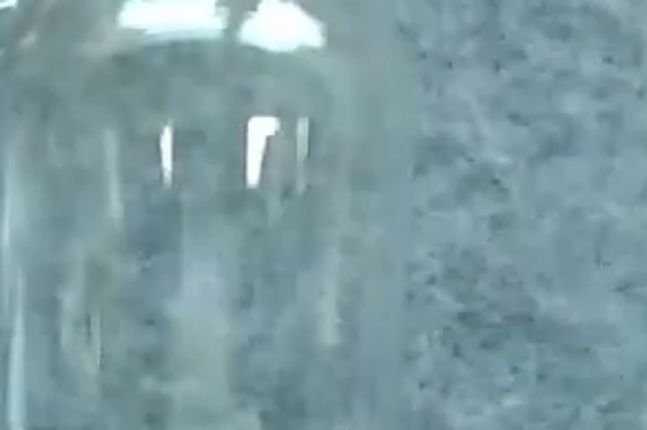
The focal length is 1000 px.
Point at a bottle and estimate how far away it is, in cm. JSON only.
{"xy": [211, 116], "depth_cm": 12.8}
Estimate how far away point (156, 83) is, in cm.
12.9
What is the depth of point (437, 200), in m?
0.15
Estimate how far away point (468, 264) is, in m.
0.15
